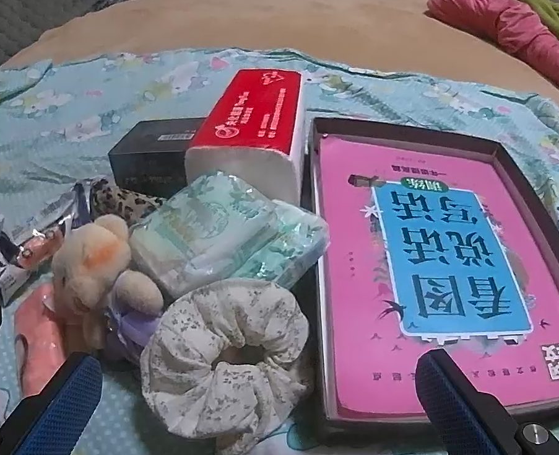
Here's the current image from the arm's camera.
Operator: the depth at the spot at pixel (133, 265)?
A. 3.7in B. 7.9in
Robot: B.
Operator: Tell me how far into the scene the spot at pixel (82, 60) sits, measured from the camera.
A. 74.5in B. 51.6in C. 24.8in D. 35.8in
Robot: C.
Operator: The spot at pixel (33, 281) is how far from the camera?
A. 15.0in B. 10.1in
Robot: B.
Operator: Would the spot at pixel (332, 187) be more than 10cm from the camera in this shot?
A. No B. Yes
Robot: B.
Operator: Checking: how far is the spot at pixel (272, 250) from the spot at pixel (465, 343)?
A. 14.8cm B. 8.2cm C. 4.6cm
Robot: A.
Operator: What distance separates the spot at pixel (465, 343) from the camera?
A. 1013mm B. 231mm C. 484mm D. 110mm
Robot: B.
